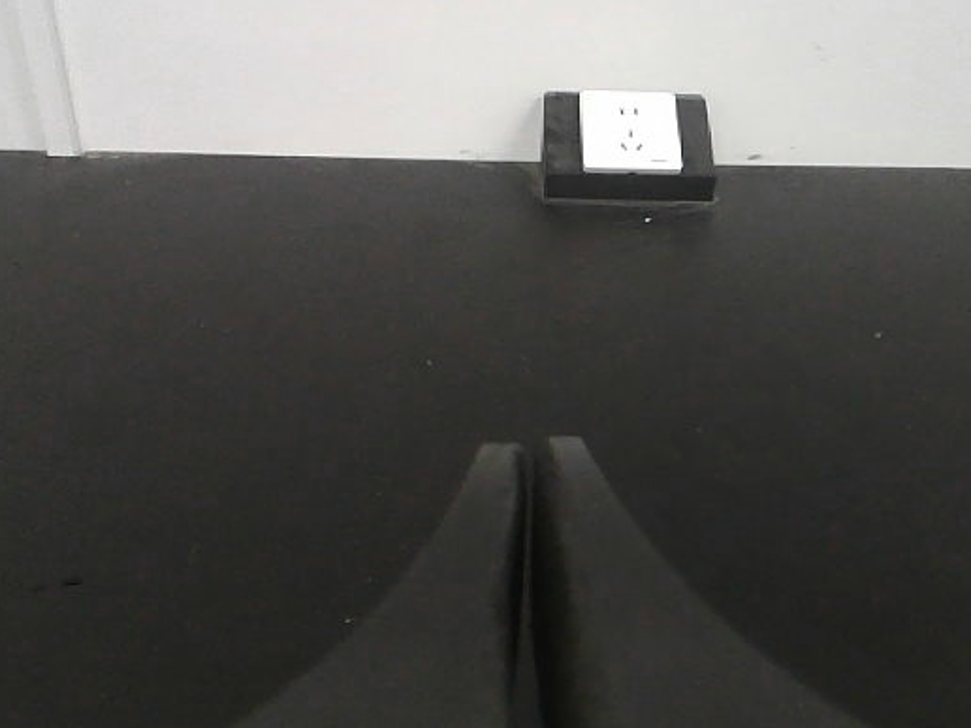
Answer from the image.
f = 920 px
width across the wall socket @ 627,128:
8.6 centimetres
